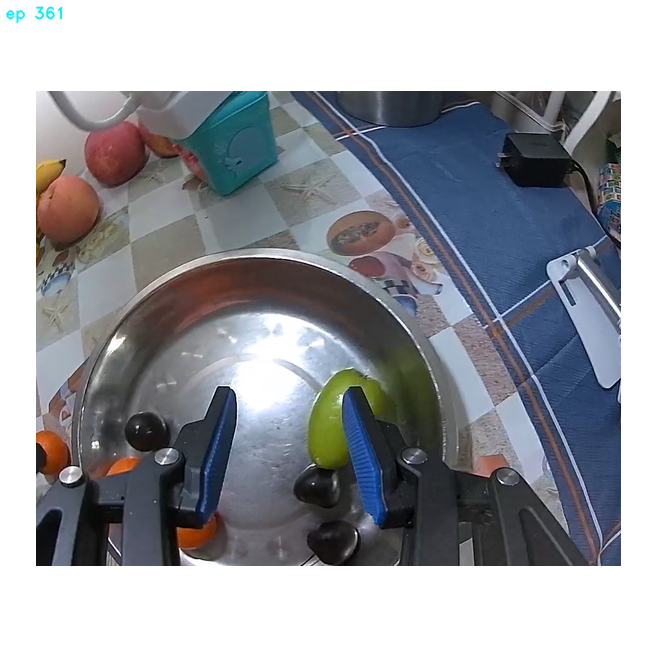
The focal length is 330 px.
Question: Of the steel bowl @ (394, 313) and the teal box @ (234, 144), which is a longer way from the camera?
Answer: The teal box

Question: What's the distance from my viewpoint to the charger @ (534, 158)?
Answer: ~22.3 cm

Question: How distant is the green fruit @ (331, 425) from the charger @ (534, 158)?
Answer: ~28.3 cm

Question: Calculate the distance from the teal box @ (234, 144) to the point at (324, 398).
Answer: ~20.3 cm

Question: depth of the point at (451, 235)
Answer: ~23.5 cm

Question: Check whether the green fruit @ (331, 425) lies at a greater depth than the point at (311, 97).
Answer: No

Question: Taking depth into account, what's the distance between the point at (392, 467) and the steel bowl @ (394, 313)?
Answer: ~11.3 cm

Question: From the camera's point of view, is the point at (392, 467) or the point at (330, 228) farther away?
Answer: The point at (330, 228)

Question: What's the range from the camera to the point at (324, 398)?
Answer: ~16.7 cm

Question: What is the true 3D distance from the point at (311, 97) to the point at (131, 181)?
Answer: ~23.4 cm

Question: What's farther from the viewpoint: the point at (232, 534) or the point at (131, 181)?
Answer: The point at (131, 181)

